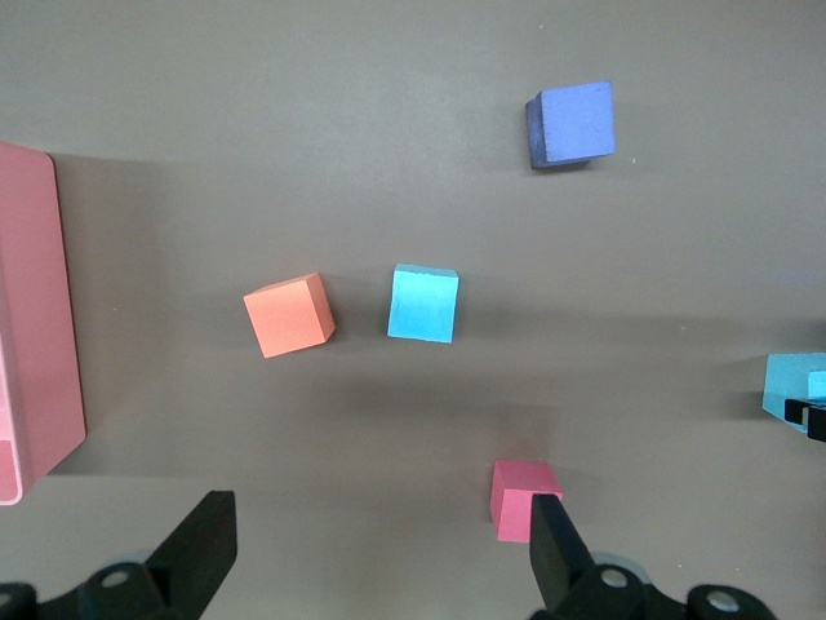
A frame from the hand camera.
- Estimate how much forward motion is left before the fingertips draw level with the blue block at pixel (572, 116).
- 271 millimeters.
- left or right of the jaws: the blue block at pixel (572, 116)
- Right.
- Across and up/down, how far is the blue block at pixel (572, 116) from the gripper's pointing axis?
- Right by 140 millimeters, up by 205 millimeters.
